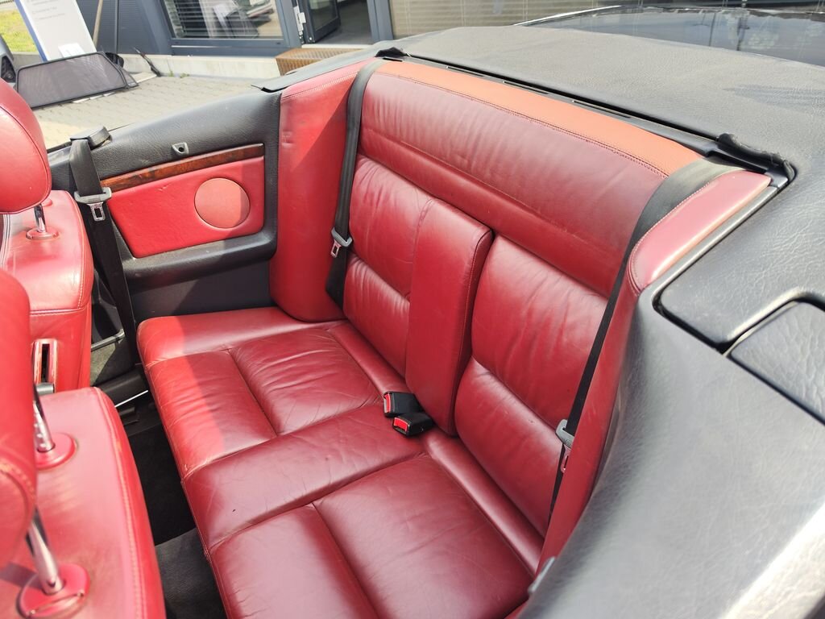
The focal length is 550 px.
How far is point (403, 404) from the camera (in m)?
1.175
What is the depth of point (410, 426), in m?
1.137
